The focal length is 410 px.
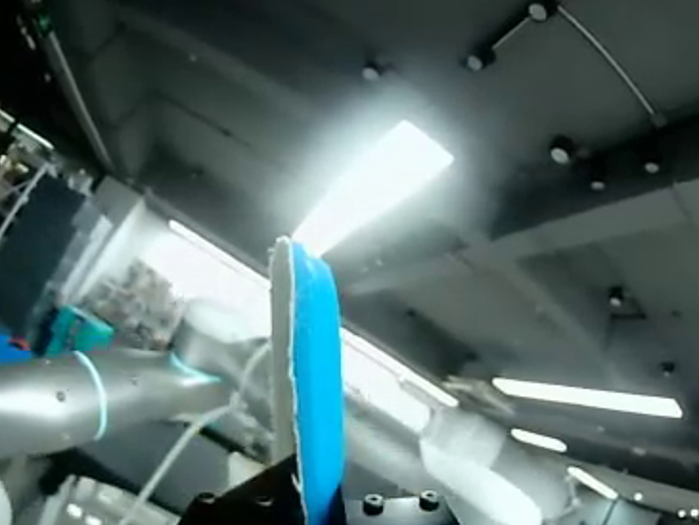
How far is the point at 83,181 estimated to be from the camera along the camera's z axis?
487.3cm

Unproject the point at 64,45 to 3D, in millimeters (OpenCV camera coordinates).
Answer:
(-2876, -2436, 3021)

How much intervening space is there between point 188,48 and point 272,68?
95.1 centimetres

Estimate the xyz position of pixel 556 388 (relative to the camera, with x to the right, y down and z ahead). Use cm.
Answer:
(241.6, 135.8, 407.9)

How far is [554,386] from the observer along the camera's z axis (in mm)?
4091

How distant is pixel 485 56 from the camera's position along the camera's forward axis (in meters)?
2.011

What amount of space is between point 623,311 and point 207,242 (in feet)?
16.256

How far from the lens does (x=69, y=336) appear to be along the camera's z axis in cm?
178.0

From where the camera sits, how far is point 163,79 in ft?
12.113

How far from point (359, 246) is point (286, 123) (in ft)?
5.219

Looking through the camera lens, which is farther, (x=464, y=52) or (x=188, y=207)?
(x=188, y=207)

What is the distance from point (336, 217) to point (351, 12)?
146.8cm

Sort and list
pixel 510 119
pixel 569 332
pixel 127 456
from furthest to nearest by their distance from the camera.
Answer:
pixel 569 332 > pixel 510 119 > pixel 127 456

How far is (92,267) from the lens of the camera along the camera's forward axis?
15.058 feet

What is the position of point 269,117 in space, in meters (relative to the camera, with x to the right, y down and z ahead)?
(-0.700, -1.327, 3.469)

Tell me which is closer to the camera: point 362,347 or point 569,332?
point 569,332

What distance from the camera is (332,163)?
11.595 feet

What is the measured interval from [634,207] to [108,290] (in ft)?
17.754

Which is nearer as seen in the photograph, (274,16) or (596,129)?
(596,129)

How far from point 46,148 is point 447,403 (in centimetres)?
691.1

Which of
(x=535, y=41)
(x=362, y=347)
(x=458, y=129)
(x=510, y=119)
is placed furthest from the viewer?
(x=362, y=347)

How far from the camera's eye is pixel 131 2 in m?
2.837

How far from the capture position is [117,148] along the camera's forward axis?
4.789 m
